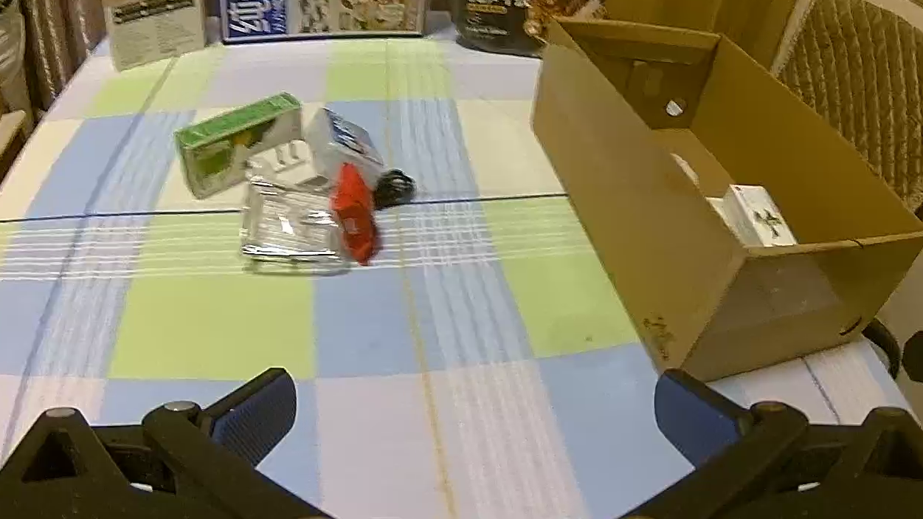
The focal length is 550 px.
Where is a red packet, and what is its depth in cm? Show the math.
Pixel: (355, 214)
Opposite edges: (346, 162), (360, 264)
Size in the image = √((360 - 346)² + (264 - 162)²) = 103 px
True size ≈ 7.7 cm
Depth = focal length · true size / size in the image = 550 · 7.7 / 103 = 41.1 cm
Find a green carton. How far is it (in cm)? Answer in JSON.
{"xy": [237, 144], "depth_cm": 43.7}
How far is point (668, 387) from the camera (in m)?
0.126
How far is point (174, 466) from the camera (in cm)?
7.4
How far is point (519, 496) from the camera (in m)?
0.289
